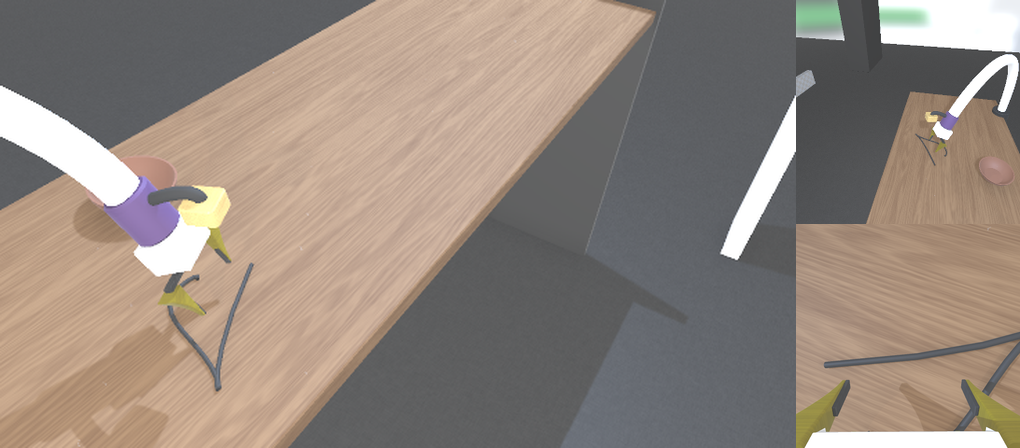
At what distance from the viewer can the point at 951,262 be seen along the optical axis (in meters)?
0.163

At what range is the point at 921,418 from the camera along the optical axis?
0.151 metres

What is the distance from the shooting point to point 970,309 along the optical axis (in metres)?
0.157

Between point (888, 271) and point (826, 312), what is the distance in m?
0.068

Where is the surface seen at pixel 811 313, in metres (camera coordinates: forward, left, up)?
(0.172, 0.089, 0.021)

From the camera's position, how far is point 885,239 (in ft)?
0.566

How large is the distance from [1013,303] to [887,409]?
134mm

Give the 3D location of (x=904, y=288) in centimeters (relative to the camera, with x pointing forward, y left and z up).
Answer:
(16.5, 0.3, 4.2)

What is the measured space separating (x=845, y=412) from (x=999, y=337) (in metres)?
0.141

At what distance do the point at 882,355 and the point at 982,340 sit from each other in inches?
3.28

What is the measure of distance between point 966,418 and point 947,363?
0.043 metres

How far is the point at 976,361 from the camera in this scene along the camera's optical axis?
0.497ft

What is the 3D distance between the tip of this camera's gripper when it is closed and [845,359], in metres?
0.068

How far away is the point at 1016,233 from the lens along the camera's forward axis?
0.160 meters

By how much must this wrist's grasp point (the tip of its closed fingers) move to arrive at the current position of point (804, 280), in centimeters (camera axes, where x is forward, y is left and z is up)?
(5.4, 9.6, 8.3)

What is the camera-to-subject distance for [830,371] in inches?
6.45

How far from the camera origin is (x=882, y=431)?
15.3 centimetres

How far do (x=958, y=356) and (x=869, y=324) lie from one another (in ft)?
0.263

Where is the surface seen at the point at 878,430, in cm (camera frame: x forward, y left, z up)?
(15.4, 2.4, -7.7)

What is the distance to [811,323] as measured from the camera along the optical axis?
0.171 metres
